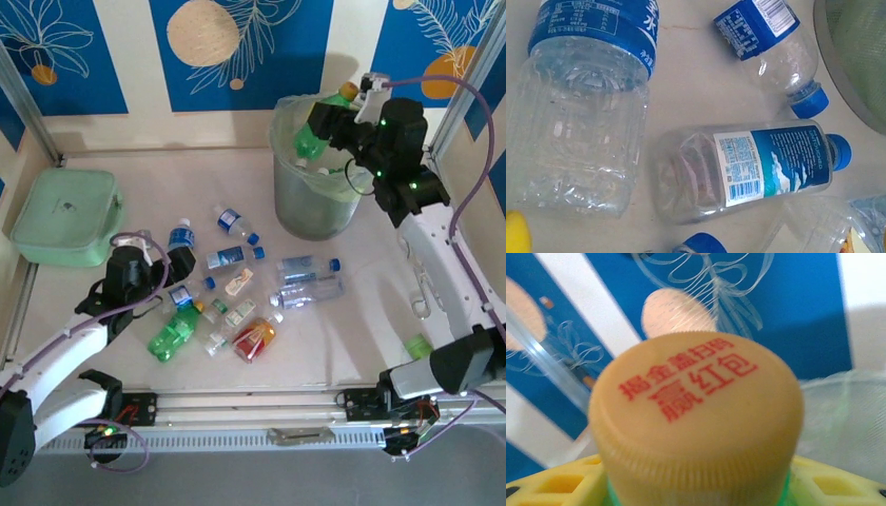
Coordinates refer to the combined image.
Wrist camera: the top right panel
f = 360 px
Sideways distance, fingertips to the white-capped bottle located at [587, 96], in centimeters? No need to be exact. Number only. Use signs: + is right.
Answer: -5
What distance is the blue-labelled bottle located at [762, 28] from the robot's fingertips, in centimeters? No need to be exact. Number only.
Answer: 20
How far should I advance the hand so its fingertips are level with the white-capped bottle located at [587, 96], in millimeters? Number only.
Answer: 71
